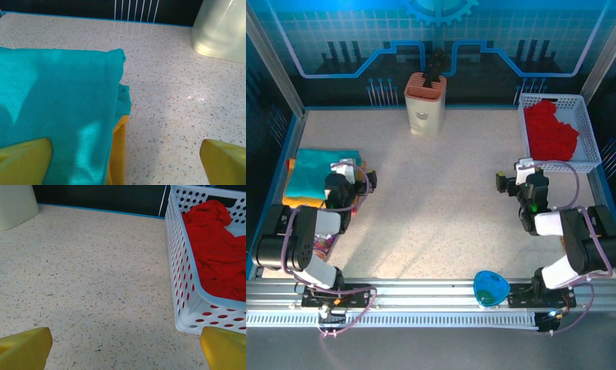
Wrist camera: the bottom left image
### For alignment with the basket @ [180, 281], is a left correction of the hand required?
No.

### Fingertips to the red shirt @ [215, 258]: how far? Use a full sentence.
The red shirt @ [215, 258] sits 8.2 inches from the gripper's fingertips.

### What's the along-axis gap between the gripper tips and the basket @ [180, 281]? Use a full sentence.
The fingertips would draw even with the basket @ [180, 281] after a forward move of 3.8 inches.

